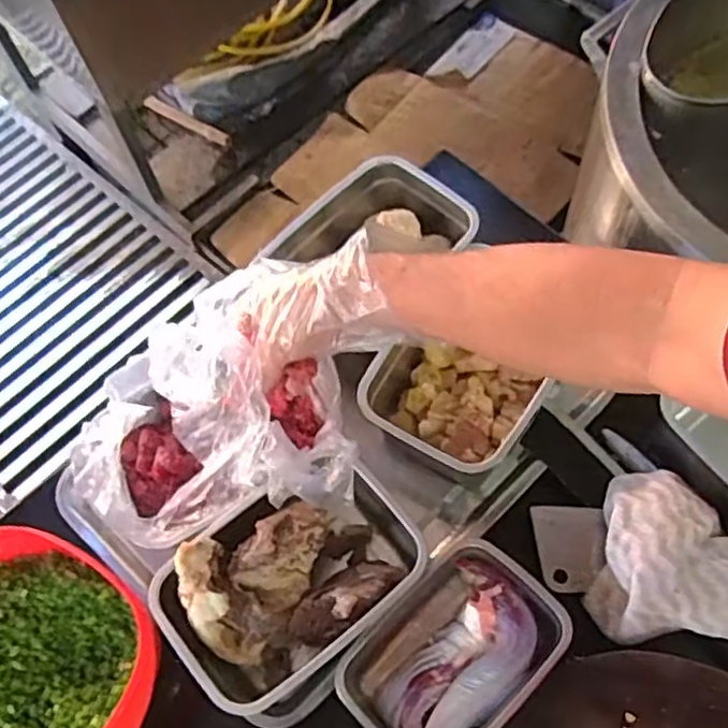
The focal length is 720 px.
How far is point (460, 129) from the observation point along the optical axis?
5.679 feet

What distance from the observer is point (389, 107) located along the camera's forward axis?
70.40 inches

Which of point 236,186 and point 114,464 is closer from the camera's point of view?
point 114,464

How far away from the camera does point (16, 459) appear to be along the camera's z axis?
149.2 cm

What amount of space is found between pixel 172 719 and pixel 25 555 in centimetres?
23.0

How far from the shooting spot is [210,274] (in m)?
1.667

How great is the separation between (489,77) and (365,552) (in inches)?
56.17

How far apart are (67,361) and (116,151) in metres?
0.500

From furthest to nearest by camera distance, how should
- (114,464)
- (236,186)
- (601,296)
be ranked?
1. (236,186)
2. (114,464)
3. (601,296)

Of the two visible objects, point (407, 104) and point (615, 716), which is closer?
point (615, 716)

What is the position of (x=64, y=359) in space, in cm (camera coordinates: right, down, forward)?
(-64.3, 0.6, 161.2)

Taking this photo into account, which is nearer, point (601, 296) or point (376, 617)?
point (601, 296)

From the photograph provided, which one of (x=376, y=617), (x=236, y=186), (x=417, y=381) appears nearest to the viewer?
(x=376, y=617)

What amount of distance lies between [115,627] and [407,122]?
55.83 inches

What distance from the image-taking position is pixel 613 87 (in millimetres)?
772

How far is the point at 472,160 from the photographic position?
1.731 m

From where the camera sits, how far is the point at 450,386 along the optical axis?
0.692 metres

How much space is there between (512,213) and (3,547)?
24.41 inches

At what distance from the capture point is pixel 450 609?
630mm

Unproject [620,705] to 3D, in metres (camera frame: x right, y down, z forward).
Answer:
(0.212, 0.283, 0.540)

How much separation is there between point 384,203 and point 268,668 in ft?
1.574

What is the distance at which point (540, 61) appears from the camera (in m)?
1.800

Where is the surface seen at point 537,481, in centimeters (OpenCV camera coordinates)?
(16.3, 11.3, 65.2)
